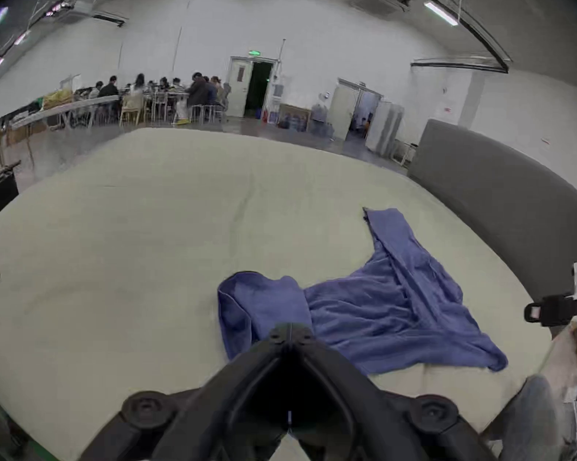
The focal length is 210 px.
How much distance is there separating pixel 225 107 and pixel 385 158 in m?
5.156

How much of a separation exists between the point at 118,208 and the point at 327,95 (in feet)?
24.088

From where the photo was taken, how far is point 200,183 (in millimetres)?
526

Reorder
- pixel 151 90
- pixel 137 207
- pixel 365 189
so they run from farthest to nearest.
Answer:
pixel 151 90 → pixel 365 189 → pixel 137 207

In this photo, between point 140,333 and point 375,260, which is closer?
point 140,333

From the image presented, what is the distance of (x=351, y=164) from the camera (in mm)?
1138

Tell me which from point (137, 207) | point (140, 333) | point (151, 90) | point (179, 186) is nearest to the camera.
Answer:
point (140, 333)

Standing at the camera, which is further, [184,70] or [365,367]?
[184,70]

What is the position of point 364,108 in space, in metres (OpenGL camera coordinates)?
(2.774, 4.512, -6.523)

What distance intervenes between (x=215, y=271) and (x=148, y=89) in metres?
5.807

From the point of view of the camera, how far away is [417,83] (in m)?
5.498

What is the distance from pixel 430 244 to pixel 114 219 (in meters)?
0.816

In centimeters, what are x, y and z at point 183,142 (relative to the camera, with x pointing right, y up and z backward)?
(-50.1, 42.0, -85.6)

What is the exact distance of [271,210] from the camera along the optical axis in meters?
0.483

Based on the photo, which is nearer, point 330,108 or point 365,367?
point 365,367

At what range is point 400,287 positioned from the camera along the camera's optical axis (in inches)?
13.14

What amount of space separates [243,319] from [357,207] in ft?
1.641

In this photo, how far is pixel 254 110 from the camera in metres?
6.416

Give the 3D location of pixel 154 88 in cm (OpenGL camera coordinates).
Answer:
(-339.6, 361.9, -377.0)

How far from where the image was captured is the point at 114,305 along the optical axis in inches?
7.80

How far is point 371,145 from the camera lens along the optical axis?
6.384m

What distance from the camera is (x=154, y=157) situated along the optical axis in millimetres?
637

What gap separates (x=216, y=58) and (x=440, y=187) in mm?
7222
